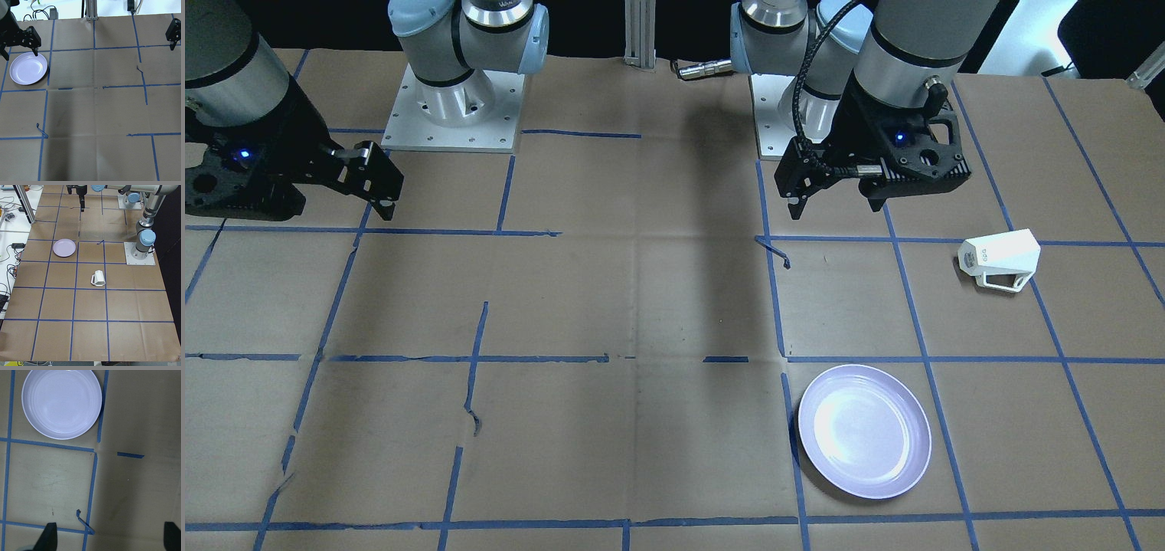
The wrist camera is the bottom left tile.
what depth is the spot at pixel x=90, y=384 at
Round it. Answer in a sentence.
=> From where the picture was taken, the spot at pixel x=90, y=384 is about 44 centimetres away.
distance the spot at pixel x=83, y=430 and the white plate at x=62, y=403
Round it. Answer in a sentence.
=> The distance separating the spot at pixel x=83, y=430 and the white plate at x=62, y=403 is roughly 9 centimetres.
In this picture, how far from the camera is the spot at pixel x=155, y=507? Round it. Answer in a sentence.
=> The distance from the camera to the spot at pixel x=155, y=507 comes out to 49 centimetres.
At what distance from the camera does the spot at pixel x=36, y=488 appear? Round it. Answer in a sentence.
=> The camera is separated from the spot at pixel x=36, y=488 by 50 centimetres.
